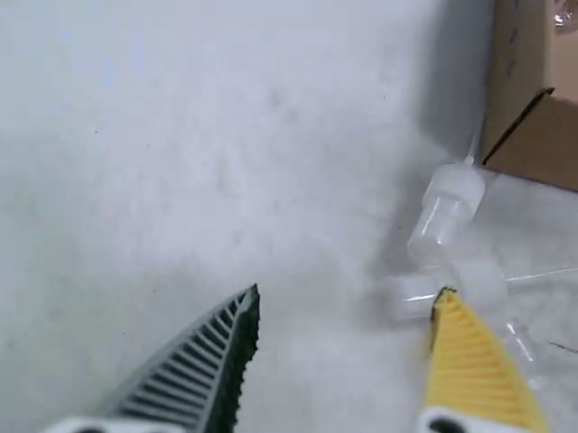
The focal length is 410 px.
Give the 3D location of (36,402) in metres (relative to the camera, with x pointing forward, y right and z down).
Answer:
(0.149, -0.093, 0.068)

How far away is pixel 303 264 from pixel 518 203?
10.3 cm

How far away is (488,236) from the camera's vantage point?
17.9 cm

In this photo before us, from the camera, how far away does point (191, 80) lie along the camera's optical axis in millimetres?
204

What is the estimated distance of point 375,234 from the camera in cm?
17.7

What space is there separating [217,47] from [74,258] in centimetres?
12.5

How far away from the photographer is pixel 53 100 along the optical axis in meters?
0.197

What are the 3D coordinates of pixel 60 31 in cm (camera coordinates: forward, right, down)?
(21.5, -12.1, -9.9)

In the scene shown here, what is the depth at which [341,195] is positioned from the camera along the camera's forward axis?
184 mm

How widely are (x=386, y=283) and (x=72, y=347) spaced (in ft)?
0.412

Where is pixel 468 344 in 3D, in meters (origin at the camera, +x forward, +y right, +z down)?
(0.098, 0.042, 0.030)

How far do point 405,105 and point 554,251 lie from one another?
9.5cm

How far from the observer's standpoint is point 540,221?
0.601 ft

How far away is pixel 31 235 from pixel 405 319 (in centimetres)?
15.9

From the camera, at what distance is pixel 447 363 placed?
0.303 ft

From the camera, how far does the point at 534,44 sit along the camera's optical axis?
16.5 centimetres

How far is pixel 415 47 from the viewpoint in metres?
0.219

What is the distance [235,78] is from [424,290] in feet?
0.445

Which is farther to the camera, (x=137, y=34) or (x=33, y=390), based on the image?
(x=137, y=34)
